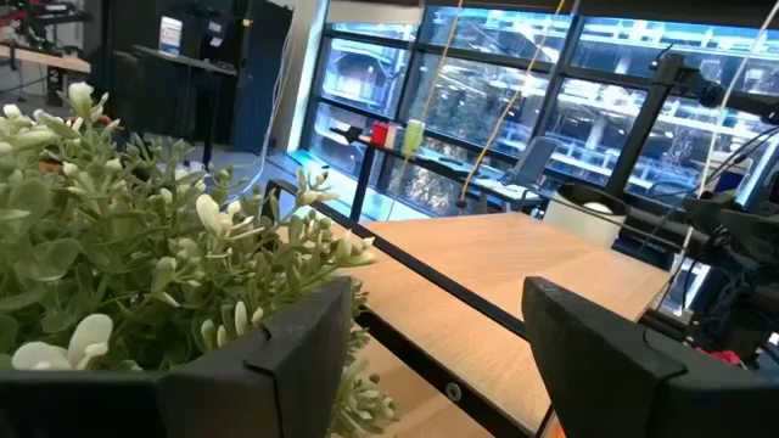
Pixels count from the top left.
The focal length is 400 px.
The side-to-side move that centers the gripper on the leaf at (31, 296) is 93 mm to the left.
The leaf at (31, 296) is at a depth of 89 mm.
